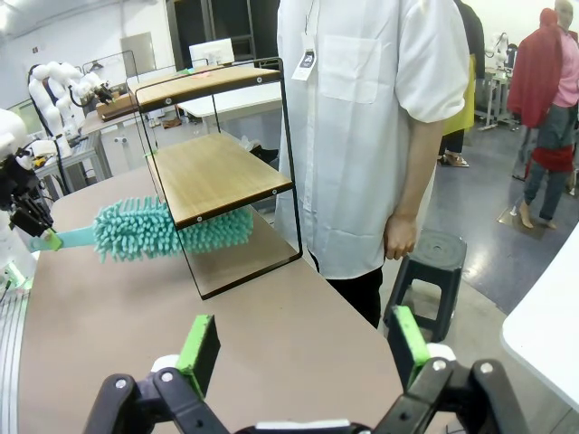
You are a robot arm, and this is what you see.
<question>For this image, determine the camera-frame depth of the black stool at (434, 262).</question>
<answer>1192 mm</answer>
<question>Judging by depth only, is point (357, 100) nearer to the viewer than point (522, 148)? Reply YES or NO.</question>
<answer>YES</answer>
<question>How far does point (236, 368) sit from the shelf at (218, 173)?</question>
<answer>349 mm</answer>
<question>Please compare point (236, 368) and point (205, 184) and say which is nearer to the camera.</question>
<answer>point (236, 368)</answer>
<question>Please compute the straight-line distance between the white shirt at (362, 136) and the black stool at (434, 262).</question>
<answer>788 mm</answer>
